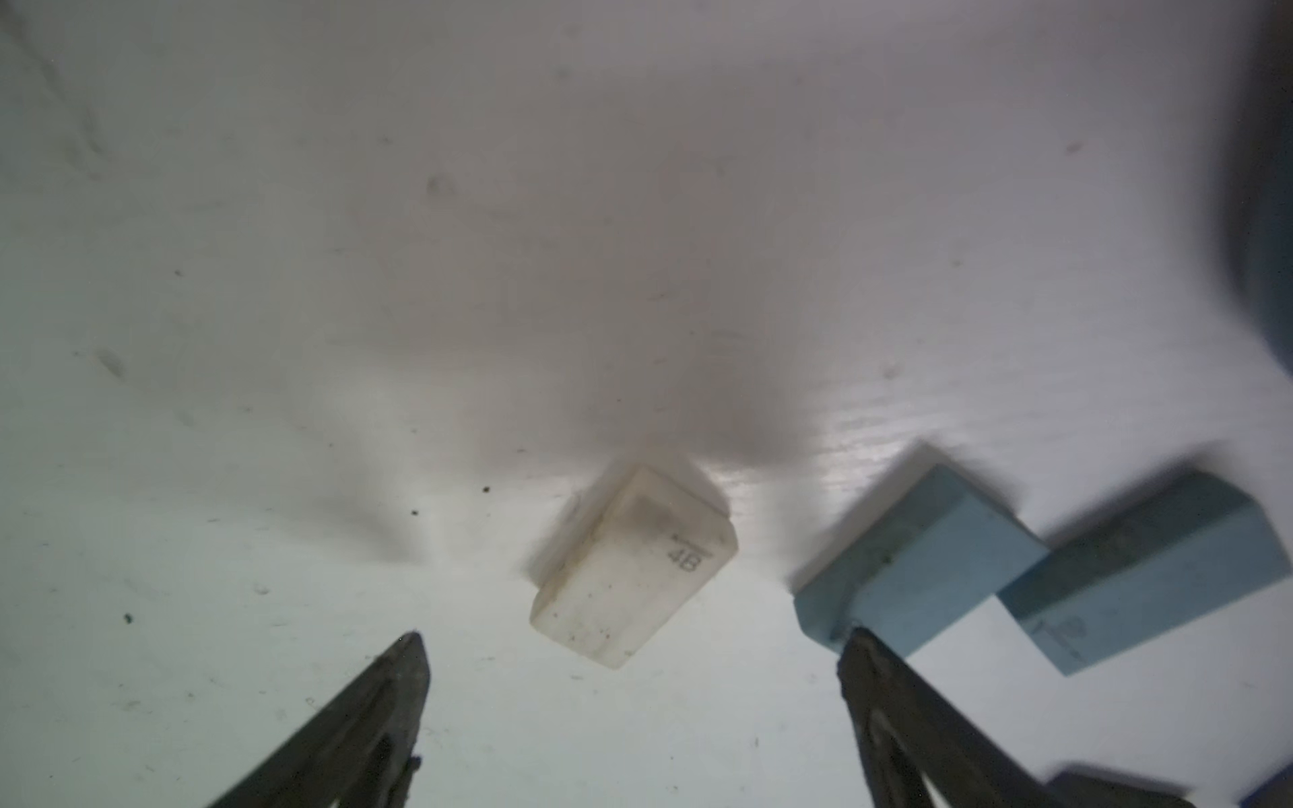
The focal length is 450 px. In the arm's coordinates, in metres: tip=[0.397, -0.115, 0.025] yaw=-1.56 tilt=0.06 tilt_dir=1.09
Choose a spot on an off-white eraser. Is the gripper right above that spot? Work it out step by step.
Off-white eraser: at (657, 545)
Spot straight below the gripper: (641, 627)
Gap right in the picture ~ 0.003 m
Gap up in the picture ~ 0.022 m
Picture right, in the arm's axes = (cos(yaw), sin(yaw)) = (cos(-1.56), sin(-1.56)) = (0.011, -1.000)
Picture up, in the arm's axes = (-sin(yaw), cos(yaw)) = (1.000, 0.011)
Move = gap right * picture right + gap up * picture up = 0.003 * (0.011, -1.000) + 0.022 * (1.000, 0.011) = (0.022, -0.003) m
Goal = tip + move = (0.397, -0.115) + (0.022, -0.003) = (0.419, -0.118) m
Distance to move = sqrt(0.022**2 + (-0.003)**2) = 0.022 m
Lined up (within 0.02 m)? 0.022 >= 0.02, so no
